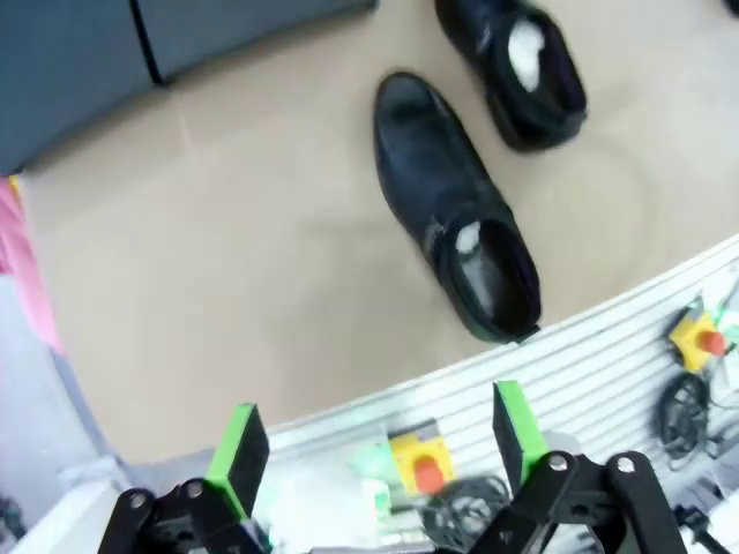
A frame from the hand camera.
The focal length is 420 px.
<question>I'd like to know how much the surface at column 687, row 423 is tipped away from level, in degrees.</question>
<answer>9</answer>
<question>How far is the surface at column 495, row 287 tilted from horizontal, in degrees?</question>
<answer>25</answer>
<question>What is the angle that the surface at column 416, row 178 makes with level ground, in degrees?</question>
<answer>43</answer>
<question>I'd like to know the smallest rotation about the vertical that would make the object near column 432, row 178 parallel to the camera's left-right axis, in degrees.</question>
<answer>67</answer>
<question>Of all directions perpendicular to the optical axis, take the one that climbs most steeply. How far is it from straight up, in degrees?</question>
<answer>84</answer>
